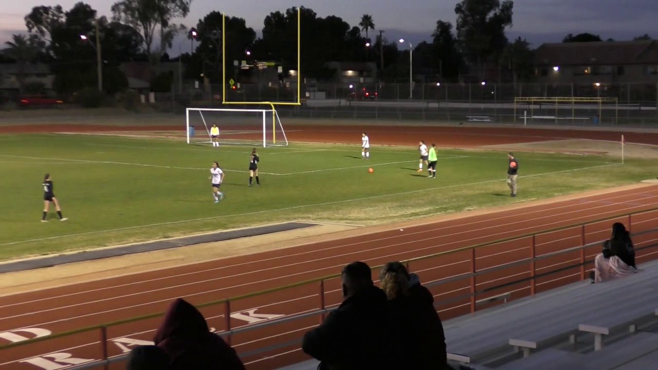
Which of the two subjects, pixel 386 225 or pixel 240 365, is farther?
pixel 386 225

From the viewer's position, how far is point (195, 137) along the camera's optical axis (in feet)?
188

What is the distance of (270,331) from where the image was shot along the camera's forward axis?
1173cm

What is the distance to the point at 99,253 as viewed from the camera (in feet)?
60.2

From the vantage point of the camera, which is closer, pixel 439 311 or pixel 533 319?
pixel 533 319

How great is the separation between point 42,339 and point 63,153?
40367 millimetres

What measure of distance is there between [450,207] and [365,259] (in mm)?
8146

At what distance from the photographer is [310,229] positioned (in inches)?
835

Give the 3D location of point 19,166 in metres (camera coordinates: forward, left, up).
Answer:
(38.03, 14.83, 0.90)

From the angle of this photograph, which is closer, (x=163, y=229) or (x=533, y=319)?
(x=533, y=319)

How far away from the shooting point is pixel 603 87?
241ft

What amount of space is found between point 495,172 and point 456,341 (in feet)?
88.4

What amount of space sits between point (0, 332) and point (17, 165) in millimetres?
28123

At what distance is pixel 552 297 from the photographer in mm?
11617

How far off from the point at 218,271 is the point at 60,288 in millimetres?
3072

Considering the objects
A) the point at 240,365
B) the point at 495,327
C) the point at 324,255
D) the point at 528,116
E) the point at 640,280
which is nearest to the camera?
the point at 240,365

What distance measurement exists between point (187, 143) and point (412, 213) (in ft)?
101

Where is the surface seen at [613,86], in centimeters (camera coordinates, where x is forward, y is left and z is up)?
(7550, -2705, 941)

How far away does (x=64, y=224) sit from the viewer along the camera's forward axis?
22.3 m

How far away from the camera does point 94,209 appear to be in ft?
81.5

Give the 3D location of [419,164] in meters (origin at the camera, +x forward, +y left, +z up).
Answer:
(38.19, -4.34, 0.98)

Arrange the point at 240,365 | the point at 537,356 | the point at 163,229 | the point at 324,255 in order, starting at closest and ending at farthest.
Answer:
1. the point at 240,365
2. the point at 537,356
3. the point at 324,255
4. the point at 163,229

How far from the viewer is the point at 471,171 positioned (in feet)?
116
